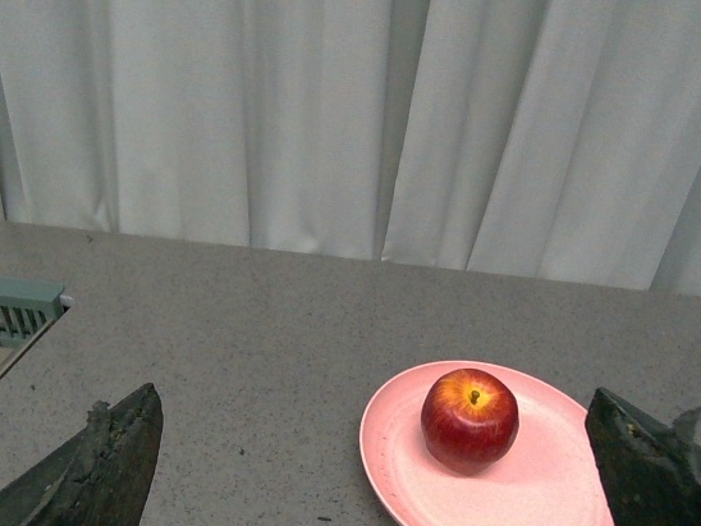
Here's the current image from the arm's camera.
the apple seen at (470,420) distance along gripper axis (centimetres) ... 22
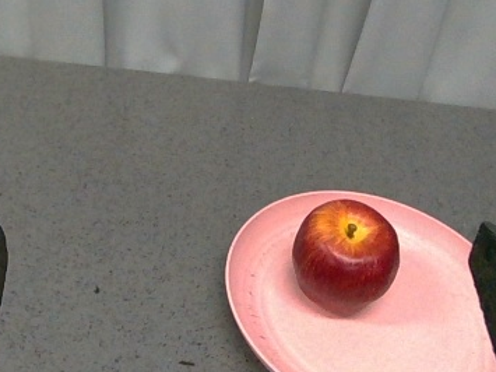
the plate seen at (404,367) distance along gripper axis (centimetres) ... 18
